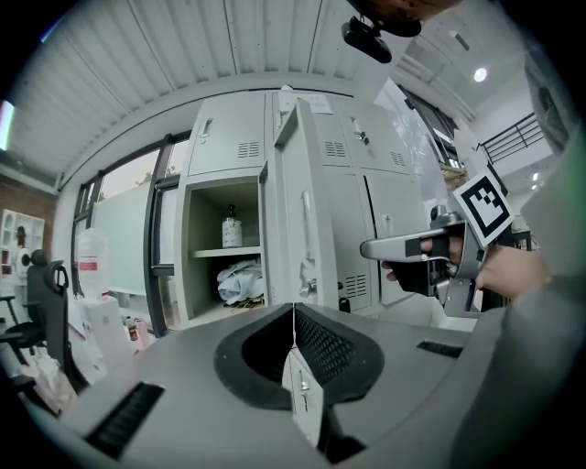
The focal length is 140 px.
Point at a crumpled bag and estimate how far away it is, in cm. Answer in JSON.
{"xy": [240, 280], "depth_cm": 44.7}
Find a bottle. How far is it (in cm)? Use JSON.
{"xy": [233, 226], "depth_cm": 47.1}
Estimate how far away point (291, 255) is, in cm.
22.4
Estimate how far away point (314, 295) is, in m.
0.156
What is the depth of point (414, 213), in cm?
42.5
